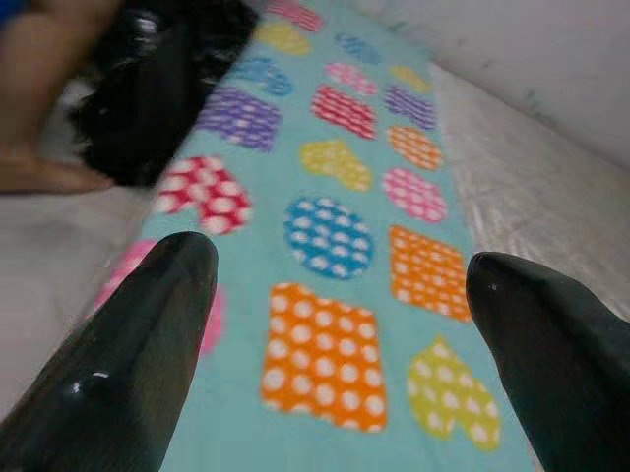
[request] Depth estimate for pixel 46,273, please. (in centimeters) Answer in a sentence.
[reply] The estimated depth of pixel 46,273 from the camera is 79.3 cm.
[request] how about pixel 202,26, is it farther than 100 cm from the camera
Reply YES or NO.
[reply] NO.
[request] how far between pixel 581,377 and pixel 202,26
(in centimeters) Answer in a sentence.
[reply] From pixel 581,377 to pixel 202,26 it is 94.7 cm.
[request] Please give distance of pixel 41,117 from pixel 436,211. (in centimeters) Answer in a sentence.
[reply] The estimated distance from pixel 436,211 to pixel 41,117 is 76.1 cm.
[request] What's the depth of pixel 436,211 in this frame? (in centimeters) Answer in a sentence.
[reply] The estimated depth of pixel 436,211 from the camera is 68.6 cm.
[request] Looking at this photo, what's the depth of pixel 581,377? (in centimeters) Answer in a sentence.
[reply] The scene depth at pixel 581,377 is 6.2 cm.
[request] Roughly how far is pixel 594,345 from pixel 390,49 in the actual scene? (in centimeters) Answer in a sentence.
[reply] The Euclidean distance from pixel 594,345 to pixel 390,49 measures 119.1 cm.
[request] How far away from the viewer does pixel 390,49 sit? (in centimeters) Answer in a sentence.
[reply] In camera coordinates, pixel 390,49 has a depth of 111.6 cm.
